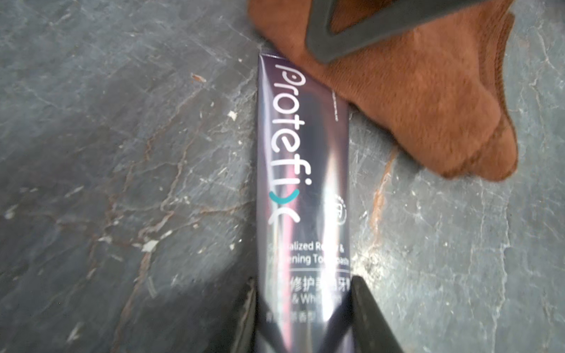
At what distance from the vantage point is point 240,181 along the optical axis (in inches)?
4.44

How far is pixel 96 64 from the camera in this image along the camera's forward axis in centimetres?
11.4

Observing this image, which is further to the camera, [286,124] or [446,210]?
[446,210]

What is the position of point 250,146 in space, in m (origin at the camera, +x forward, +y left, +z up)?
(0.118, 0.015, 0.014)

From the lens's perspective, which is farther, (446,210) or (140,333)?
(446,210)

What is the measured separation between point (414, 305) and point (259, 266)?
0.080m

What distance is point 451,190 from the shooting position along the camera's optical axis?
0.134 metres

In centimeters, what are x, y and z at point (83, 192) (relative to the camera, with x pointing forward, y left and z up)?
(10.1, 7.8, -0.6)

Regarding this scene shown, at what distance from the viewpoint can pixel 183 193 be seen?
10.7cm

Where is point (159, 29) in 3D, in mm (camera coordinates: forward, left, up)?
(125, 63, 71)

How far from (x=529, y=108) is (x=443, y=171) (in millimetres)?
138

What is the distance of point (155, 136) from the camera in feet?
0.364

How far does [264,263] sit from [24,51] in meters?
0.134

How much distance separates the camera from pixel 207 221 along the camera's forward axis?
0.106m

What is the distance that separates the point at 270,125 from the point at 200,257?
0.194 feet

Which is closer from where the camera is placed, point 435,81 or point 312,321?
point 312,321

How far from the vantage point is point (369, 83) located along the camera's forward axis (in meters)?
0.113

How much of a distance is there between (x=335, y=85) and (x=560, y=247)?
0.176 m

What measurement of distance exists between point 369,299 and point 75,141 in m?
0.129

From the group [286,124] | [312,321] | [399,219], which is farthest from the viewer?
[399,219]

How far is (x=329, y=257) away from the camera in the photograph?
85mm

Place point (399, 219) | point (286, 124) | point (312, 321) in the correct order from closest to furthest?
1. point (312, 321)
2. point (286, 124)
3. point (399, 219)

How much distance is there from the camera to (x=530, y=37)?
198 millimetres
